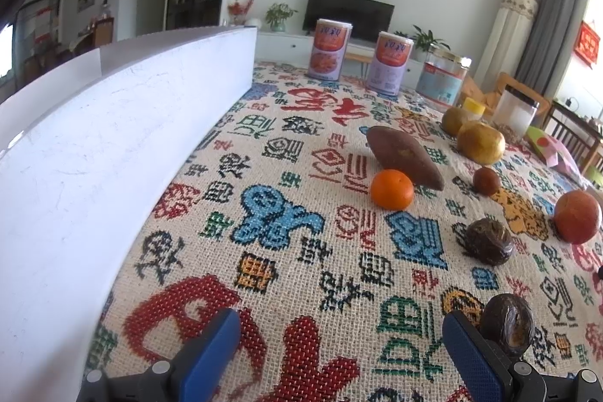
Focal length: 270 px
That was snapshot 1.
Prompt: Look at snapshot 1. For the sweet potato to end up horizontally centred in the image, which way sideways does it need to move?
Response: left

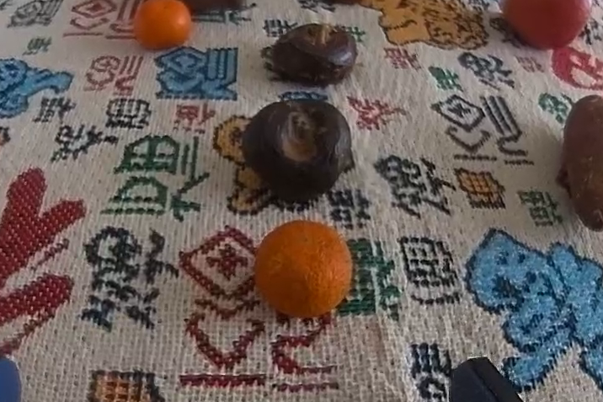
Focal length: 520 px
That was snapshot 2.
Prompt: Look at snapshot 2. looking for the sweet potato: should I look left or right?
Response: right

